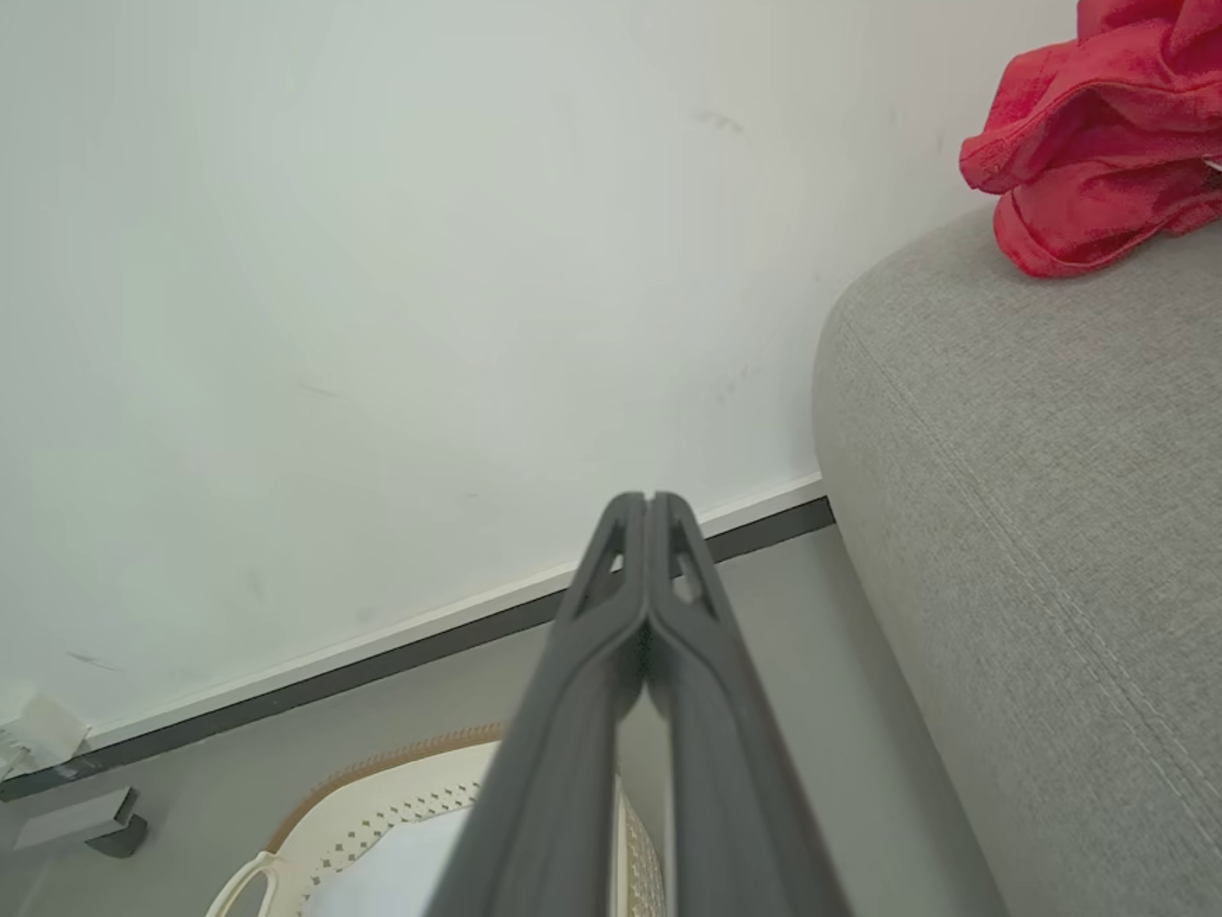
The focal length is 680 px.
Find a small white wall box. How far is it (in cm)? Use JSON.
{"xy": [39, 731], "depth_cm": 81.6}
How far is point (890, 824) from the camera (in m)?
0.493
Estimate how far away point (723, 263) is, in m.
0.588
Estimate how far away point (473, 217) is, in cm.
55.5
